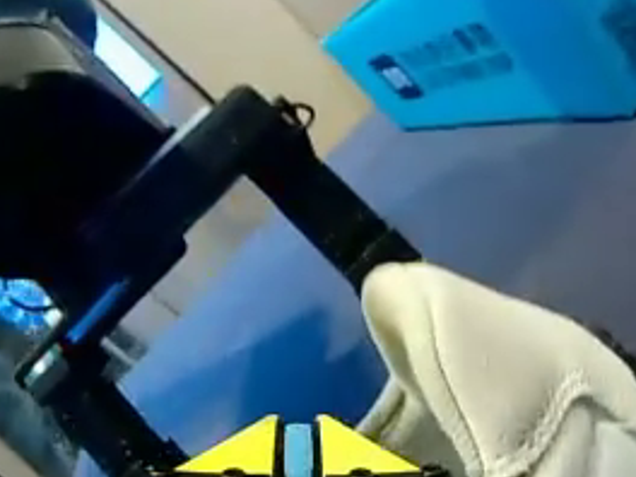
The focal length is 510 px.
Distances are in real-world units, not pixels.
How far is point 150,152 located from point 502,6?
239mm

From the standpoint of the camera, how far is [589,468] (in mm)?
79

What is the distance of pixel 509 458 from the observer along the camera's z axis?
76mm

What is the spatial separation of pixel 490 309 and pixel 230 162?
87 mm

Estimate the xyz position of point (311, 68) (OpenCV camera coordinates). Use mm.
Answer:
(-22, -726, 2088)

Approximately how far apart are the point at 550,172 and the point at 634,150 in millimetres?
63

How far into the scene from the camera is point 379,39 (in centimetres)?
43.7

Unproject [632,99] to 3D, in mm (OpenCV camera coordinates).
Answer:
(189, -82, 254)

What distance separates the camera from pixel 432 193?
16.15 inches

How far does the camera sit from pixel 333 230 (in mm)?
148

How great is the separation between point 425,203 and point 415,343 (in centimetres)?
33.8

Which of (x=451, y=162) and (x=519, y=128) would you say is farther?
(x=451, y=162)

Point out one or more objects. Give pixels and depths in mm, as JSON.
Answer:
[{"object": "heel collar", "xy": [519, 439], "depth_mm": 77}]

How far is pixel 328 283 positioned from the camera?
44.2cm

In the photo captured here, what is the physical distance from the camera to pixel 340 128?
2.09 meters

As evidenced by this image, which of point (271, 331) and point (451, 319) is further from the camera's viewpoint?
point (271, 331)

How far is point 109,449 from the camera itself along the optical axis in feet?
0.49

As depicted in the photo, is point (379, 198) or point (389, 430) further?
point (379, 198)
